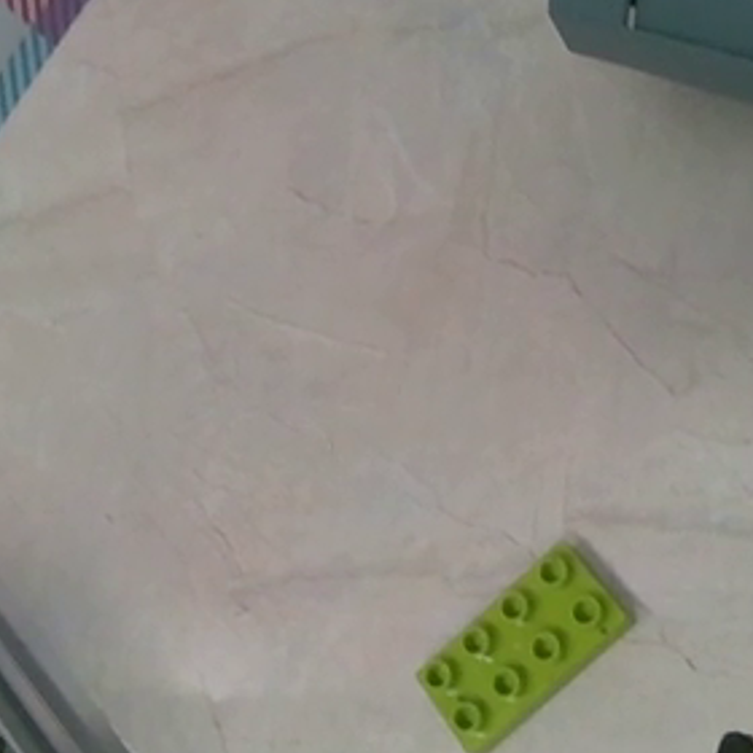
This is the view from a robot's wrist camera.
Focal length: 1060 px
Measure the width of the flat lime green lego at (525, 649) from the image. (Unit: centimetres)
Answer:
~3.2 cm
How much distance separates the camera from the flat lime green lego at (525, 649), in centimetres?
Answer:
~31.4 cm
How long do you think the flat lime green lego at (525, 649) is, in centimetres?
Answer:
~6.5 cm
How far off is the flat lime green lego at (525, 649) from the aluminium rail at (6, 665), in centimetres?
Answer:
~23.9 cm
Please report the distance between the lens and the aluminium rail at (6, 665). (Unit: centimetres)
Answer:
~44.5 cm
